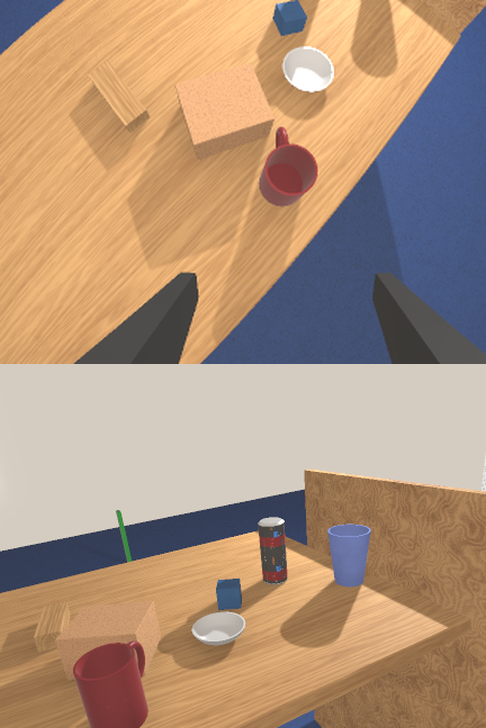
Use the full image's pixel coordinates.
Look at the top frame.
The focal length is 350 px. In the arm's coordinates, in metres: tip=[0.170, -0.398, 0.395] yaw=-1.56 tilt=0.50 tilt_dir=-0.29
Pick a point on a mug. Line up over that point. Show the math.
Mug: pixel (286, 172)
Going straight down, the gripper lands at: (246, 268)
Gap right in the picture ≈ 0.058 m
Gap up in the picture ≈ 0.143 m
Picture right, in the arm's axes = (cos(yaw), sin(yaw)) = (cos(-1.56), sin(-1.56)) = (0.011, -1.000)
Picture up, in the arm's axes = (-sin(yaw), cos(yaw)) = (1.000, 0.011)
Move = gap right * picture right + gap up * picture up = 0.058 * (0.011, -1.000) + 0.143 * (1.000, 0.011) = (0.144, -0.056) m
Goal = tip + move = (0.170, -0.398) + (0.144, -0.056) = (0.314, -0.454) m
Distance to move = sqrt(0.144^2 + (-0.056)^2) = 0.155 m
Lined up before moving (within 0.02 m)? 0.155 >= 0.02, so no
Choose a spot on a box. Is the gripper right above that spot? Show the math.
Box: pixel (224, 109)
Going straight down, the gripper lands at: (246, 268)
Gap right in the picture ≈ -0.040 m
Gap up in the picture ≈ 0.209 m
Picture right, in the arm's axes = (cos(yaw), sin(yaw)) = (cos(-1.56), sin(-1.56)) = (0.011, -1.000)
Picture up, in the arm's axes = (-sin(yaw), cos(yaw)) = (1.000, 0.011)
Move = gap right * picture right + gap up * picture up = -0.040 * (0.011, -1.000) + 0.209 * (1.000, 0.011) = (0.209, 0.042) m
Goal = tip + move = (0.170, -0.398) + (0.209, 0.042) = (0.379, -0.356) m
Distance to move = sqrt(0.209^2 + 0.042^2) = 0.213 m
Lined up (within 0.02 m)? 0.213 >= 0.02, so no
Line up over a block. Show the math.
Block: pixel (119, 96)
Going straight down, the gripper lands at: (246, 268)
Gap right in the picture ≈ -0.206 m
Gap up in the picture ≈ 0.242 m
Picture right, in the arm's axes = (cos(yaw), sin(yaw)) = (cos(-1.56), sin(-1.56)) = (0.011, -1.000)
Picture up, in the arm's axes = (-sin(yaw), cos(yaw)) = (1.000, 0.011)
Move = gap right * picture right + gap up * picture up = -0.206 * (0.011, -1.000) + 0.242 * (1.000, 0.011) = (0.240, 0.209) m
Goal = tip + move = (0.170, -0.398) + (0.240, 0.209) = (0.410, -0.189) m
Distance to move = sqrt(0.240^2 + 0.209^2) = 0.318 m
Lined up before moving (within 0.02 m)? 0.318 >= 0.02, so no
